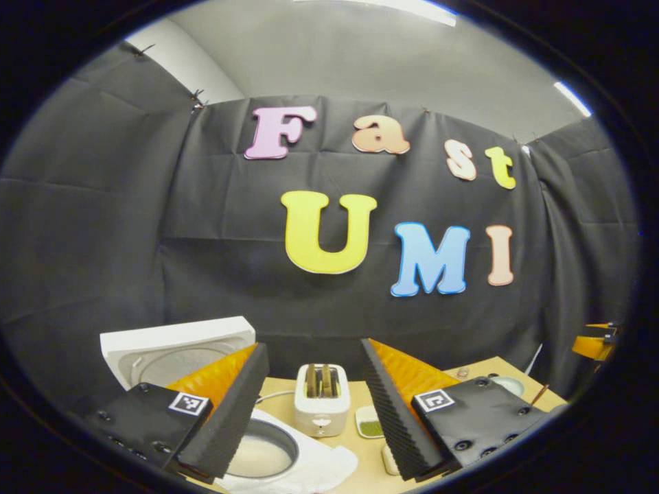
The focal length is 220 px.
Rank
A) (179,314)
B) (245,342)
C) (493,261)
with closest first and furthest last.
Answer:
(245,342)
(179,314)
(493,261)

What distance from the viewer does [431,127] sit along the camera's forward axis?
0.88m

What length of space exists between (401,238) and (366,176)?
316 mm

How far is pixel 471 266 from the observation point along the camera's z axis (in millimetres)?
843

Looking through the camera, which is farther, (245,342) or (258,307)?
(258,307)

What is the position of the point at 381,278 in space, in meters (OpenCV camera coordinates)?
(0.202, 0.136, 0.826)

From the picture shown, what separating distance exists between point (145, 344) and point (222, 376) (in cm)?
19.4

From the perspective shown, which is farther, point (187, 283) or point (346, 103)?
point (346, 103)

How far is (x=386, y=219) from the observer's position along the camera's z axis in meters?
0.84

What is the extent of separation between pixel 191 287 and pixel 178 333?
0.63 metres

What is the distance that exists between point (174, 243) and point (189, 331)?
693 mm

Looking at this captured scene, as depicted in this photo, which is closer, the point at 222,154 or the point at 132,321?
the point at 132,321

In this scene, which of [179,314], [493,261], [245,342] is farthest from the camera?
[493,261]

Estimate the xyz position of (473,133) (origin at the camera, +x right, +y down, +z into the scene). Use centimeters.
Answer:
(84.9, -73.5, 89.0)

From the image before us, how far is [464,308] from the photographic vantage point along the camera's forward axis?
2.719 feet

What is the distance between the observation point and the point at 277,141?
33.08 inches

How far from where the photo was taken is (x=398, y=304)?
2.704 feet

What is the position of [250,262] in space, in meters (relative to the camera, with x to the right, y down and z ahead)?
(-0.296, 0.065, 0.779)

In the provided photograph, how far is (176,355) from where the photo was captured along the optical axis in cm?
20.7

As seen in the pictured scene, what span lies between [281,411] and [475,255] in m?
1.05

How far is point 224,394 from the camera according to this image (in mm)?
71

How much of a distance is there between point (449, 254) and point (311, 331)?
67.9 centimetres

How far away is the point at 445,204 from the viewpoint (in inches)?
33.78
